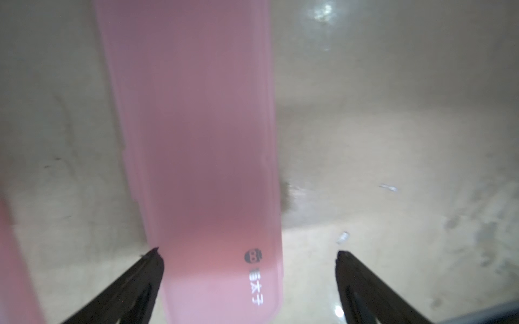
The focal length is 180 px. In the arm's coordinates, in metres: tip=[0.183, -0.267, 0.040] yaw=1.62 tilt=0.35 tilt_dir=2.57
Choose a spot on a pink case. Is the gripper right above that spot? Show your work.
Pink case: pixel (188, 51)
Spot straight below the gripper: (246, 237)
Gap right in the picture ≈ -0.028 m
Gap up in the picture ≈ 0.101 m
Picture right, in the arm's axes = (cos(yaw), sin(yaw)) = (cos(1.62), sin(1.62)) = (-0.049, 0.999)
Picture up, in the arm's axes = (-sin(yaw), cos(yaw)) = (-0.999, -0.049)
Move = gap right × picture right + gap up × picture up = -0.028 × (-0.049, 0.999) + 0.101 × (-0.999, -0.049) = (-0.100, -0.033) m
New position = tip + move = (0.183, -0.267) + (-0.100, -0.033) = (0.083, -0.300) m
Distance to move = √((-0.100)² + (-0.033)²) = 0.105 m
Lined up (within 0.02 m)? 0.105 ≥ 0.02, so no
